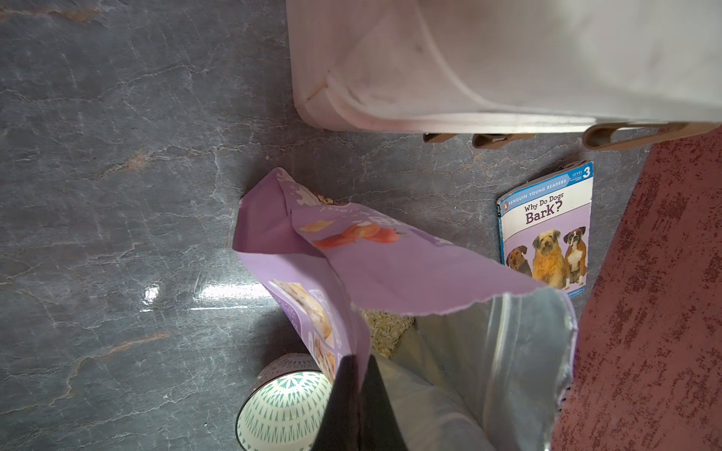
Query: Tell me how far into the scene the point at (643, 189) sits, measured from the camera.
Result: About 48.4 cm.
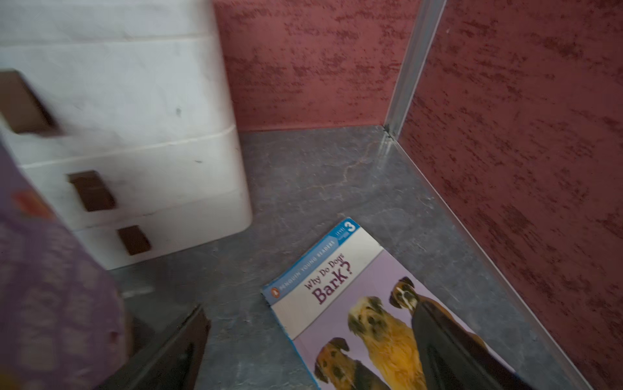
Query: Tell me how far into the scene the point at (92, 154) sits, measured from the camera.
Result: About 18.4 cm.
